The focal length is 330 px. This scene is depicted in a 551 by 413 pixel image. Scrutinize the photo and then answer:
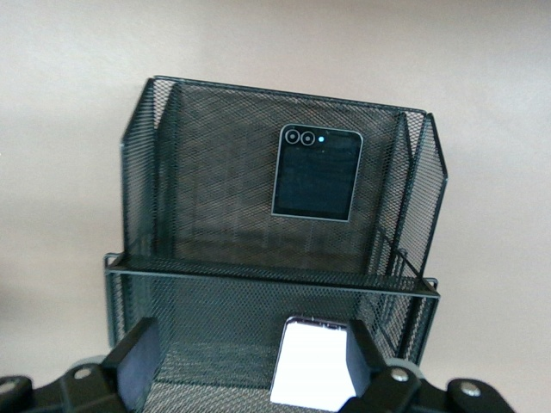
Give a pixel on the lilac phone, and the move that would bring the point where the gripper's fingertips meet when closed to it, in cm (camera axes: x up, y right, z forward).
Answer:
(313, 362), offset (-6.9, 4.1, 11.2)

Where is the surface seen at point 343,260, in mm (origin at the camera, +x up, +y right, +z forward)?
(-64, 81, 408)

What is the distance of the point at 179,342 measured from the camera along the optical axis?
42.4cm

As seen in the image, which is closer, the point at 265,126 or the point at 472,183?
the point at 265,126

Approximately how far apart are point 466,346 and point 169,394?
1.277ft

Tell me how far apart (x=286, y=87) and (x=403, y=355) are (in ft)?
0.925

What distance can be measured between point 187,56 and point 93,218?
0.210m

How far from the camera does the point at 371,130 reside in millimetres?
362

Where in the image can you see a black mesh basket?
[137, 172]

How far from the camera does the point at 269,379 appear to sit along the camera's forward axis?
1.336 feet

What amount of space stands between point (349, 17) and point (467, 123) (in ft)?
0.564

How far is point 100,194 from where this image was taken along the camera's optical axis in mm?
372

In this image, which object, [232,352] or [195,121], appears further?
[232,352]

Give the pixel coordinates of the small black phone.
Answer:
[318,174]

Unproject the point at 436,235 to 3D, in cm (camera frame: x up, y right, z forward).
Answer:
(-3.3, 19.3, 40.3)

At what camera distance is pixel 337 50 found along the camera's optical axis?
338 mm

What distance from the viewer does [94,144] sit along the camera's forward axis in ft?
1.167

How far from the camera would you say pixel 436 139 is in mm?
272

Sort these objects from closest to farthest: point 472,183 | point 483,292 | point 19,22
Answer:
point 19,22 < point 472,183 < point 483,292

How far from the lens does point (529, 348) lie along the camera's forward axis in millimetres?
459
